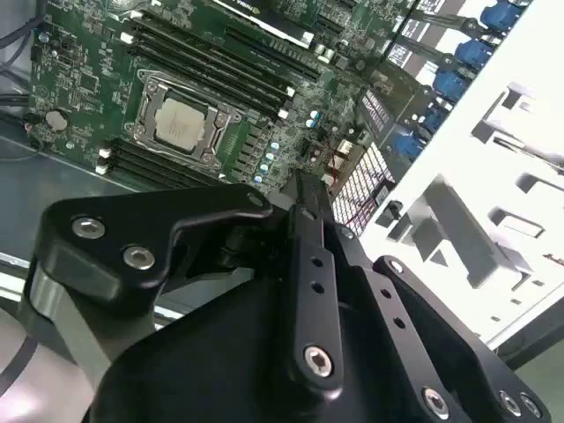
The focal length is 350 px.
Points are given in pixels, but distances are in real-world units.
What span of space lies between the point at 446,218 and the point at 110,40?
0.36 m

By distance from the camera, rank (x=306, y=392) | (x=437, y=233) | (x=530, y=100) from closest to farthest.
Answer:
(x=306, y=392), (x=530, y=100), (x=437, y=233)

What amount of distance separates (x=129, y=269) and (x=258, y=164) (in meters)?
0.30

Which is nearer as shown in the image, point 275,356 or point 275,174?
point 275,356

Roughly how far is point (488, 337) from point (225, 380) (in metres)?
0.58

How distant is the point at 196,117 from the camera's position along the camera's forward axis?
1.089 feet

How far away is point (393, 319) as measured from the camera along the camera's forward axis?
0.284 feet

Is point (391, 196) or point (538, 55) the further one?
point (538, 55)

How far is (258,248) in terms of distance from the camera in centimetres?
11.8

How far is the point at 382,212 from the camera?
0.21 m

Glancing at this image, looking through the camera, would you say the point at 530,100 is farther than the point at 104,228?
Yes

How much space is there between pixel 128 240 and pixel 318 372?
49 millimetres

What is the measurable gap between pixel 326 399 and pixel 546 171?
417 millimetres

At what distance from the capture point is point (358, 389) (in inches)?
2.82

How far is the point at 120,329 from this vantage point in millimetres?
71

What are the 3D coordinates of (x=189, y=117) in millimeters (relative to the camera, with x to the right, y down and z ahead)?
(-87, -87, 332)

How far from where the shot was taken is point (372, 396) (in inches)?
2.81

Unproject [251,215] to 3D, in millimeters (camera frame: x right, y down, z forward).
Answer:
(-9, 2, 111)

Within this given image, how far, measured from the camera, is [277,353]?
0.07 meters

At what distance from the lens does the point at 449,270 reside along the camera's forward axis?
457 mm

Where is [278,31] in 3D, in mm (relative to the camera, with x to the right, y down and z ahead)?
(-2, -120, 235)

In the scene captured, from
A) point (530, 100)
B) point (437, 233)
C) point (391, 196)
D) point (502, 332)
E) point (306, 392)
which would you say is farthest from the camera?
point (502, 332)
